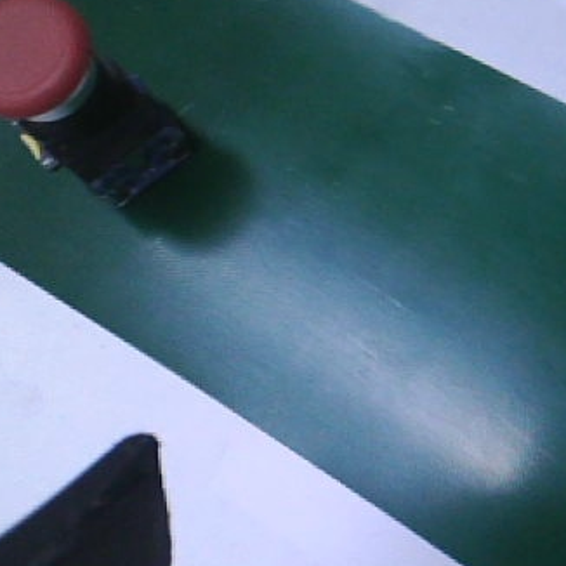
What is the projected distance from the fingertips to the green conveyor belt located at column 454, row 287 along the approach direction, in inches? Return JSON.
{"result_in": 6.4}
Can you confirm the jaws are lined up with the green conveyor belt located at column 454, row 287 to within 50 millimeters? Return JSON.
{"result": true}
